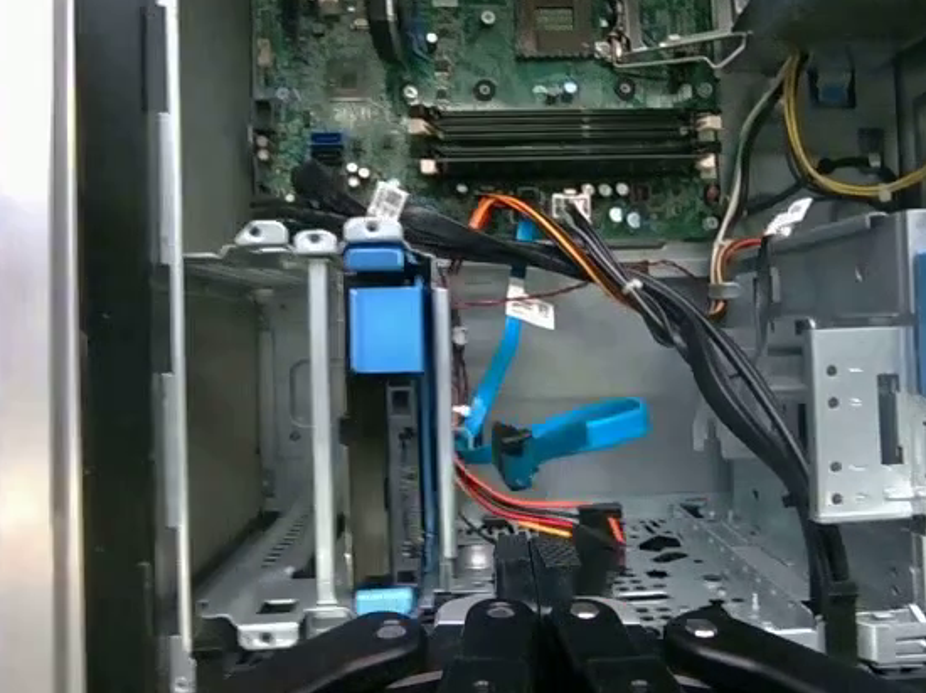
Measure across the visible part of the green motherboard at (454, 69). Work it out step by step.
True span ≈ 24.0 cm
Edges: (255, 69), (713, 69)
Span in the image = 713 - 255 = 458 px
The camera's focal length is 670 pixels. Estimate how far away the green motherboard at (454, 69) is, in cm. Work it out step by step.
Distance from the camera = focal length * true span / span in the image = 670 * 24.0 / 458 = 35.1 cm
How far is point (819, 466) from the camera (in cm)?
20.7
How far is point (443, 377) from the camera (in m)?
0.217
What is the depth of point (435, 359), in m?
0.218
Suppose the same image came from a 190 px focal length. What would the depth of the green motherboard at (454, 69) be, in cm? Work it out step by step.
Distance from the camera = focal length * true span / span in the image = 190 * 24.0 / 458 = 10.0 cm
